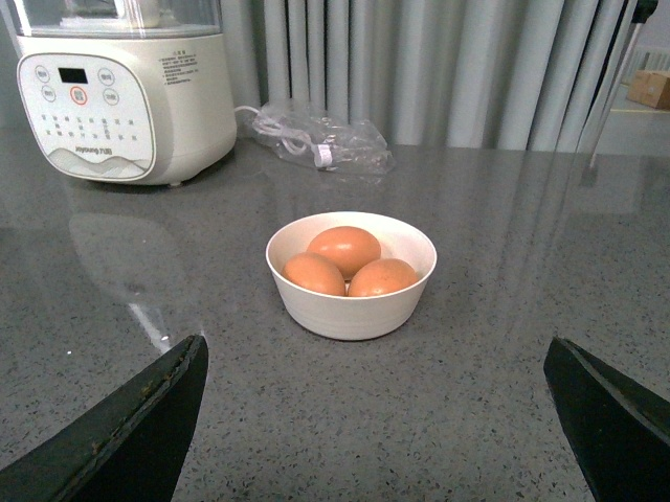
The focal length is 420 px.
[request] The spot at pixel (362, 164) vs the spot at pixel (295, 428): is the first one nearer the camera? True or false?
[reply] False
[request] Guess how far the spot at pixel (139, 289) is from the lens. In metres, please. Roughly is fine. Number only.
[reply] 0.33
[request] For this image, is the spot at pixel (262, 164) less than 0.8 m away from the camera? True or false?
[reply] True
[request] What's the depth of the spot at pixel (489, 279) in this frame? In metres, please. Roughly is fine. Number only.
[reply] 0.34
